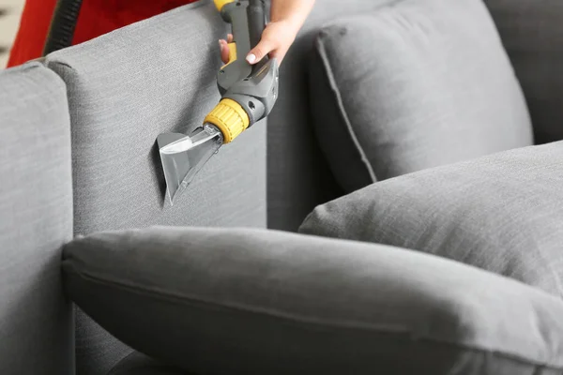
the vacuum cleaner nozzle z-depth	2.0 meters
